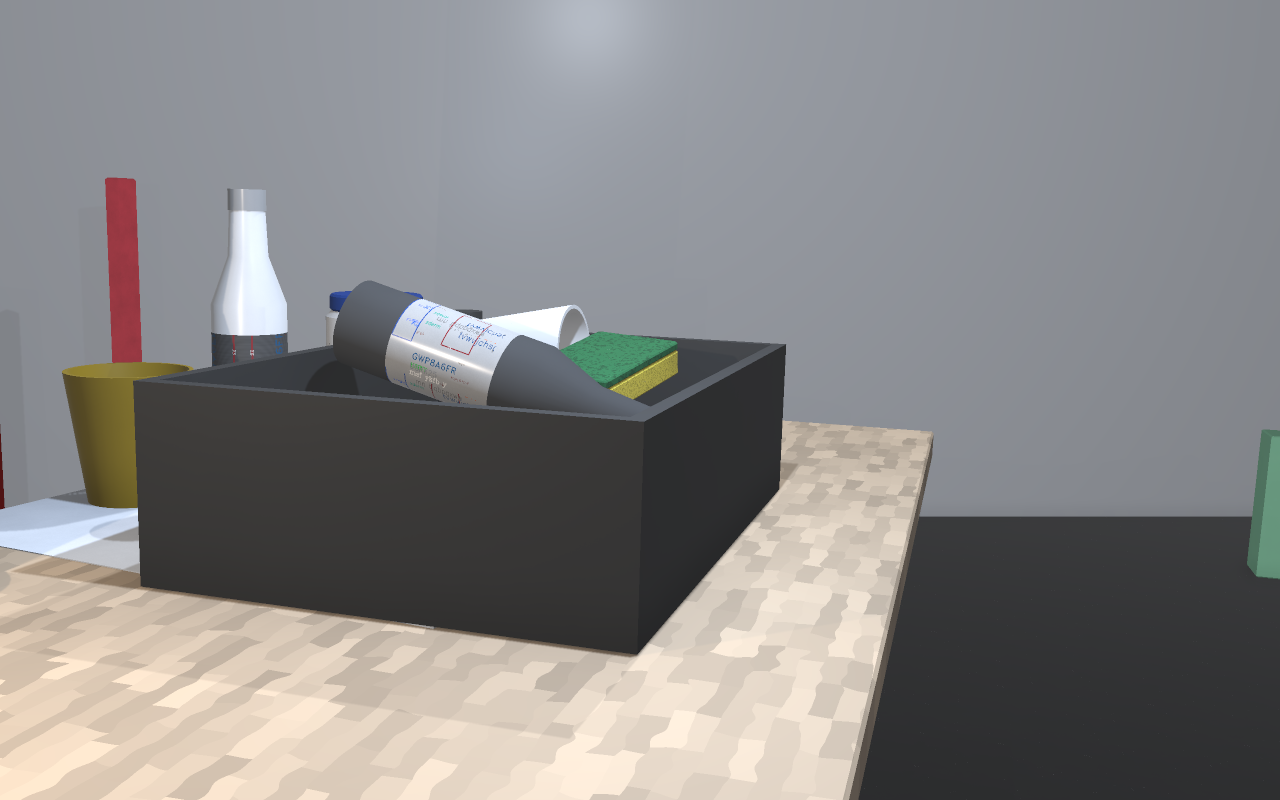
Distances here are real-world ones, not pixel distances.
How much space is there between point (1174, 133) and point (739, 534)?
12.537 ft

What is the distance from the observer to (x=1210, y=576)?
3581 mm

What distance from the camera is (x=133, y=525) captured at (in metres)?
0.823

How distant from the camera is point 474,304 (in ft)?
12.851

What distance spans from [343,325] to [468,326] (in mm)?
84

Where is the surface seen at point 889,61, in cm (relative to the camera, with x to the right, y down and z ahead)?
(81.8, -111.0, 394.3)

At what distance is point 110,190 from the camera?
2965mm

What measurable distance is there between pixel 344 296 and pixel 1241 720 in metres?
2.267

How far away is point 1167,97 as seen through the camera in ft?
13.341

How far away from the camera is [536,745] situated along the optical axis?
50.5 cm

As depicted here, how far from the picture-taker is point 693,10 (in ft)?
12.626

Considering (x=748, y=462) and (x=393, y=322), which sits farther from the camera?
(x=748, y=462)

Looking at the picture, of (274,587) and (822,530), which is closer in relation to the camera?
(274,587)

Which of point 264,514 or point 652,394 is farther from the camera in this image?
point 652,394

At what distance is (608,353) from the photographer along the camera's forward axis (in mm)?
885

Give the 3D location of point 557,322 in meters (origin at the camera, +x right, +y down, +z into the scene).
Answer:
(-0.063, -0.059, 0.919)

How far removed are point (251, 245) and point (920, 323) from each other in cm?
337.4
